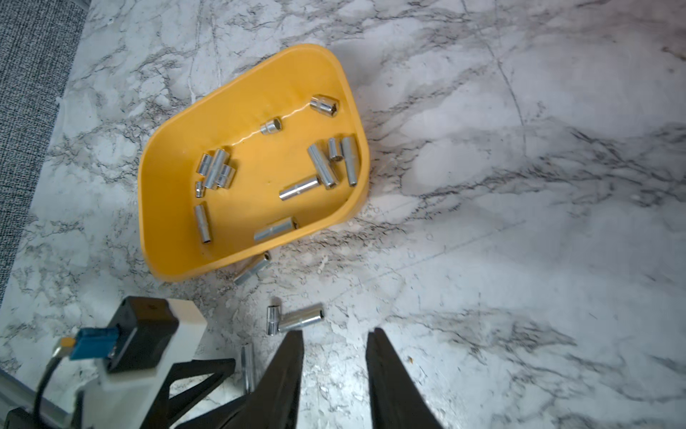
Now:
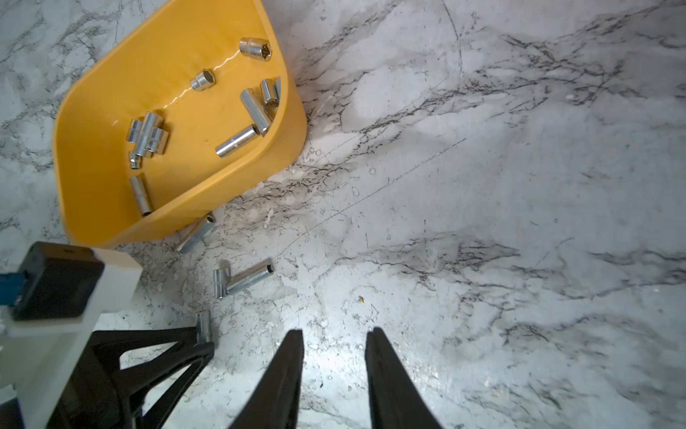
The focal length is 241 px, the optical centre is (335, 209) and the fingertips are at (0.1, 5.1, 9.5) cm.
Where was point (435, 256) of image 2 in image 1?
[488, 330]
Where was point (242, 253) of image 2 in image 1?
[294, 294]
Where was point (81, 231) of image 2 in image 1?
[159, 264]
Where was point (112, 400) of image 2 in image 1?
out of view
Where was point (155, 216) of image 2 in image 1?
[227, 261]
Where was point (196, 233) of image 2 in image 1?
[252, 268]
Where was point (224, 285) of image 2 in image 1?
[276, 323]
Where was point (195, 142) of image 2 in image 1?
[258, 181]
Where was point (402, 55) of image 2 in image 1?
[466, 131]
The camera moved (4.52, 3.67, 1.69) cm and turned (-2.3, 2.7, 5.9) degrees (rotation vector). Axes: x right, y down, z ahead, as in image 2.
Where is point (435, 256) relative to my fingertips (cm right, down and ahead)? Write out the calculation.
In image 1: (488, 330)
Lens distortion: small
Corrected for the turn = (488, 330) rotated by (2.3, -2.7, -5.9) degrees = (481, 300)
Parallax in x = 481 - 435 = 46 px
Pixels from centre = 481 - 335 = 146 px
Depth = (focal length * move right - pixels from centre * move ahead) / parallax = (241 * 4.52 - 146 * 1.69) / 46 = (1089.32 - 246.74) / 46 = 842.58 / 46 = 18.3 cm
Right of the camera ~ 7.6 cm
Down from the camera ~ 3.4 cm
Offset = (right, down, depth) - fingertips = (7.6, 3.4, 18.3) - (0.1, 5.1, 9.5) = (7.5, -1.7, 8.8) cm
Between the fingers? no
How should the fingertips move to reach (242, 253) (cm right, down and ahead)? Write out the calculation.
In image 1: (294, 294)
Lens distortion: small
Corrected for the turn = (294, 294) rotated by (2.3, -2.7, -5.9) degrees = (291, 288)
Parallax in x = 291 - 242 = 49 px
Pixels from centre = 291 - 335 = -44 px
Depth = (focal length * move right - pixels from centre * move ahead) / parallax = (241 * 4.52 - (-44) * 1.69) / 49 = (1089.32 - (-74.36)) / 49 = 1163.68 / 49 = 23.7 cm
Right of the camera ~ -9.1 cm
Down from the camera ~ 4.1 cm
Offset = (right, down, depth) - fingertips = (-9.1, 4.1, 23.7) - (0.1, 5.1, 9.5) = (-9.2, -1.0, 14.2) cm
Between the fingers? no
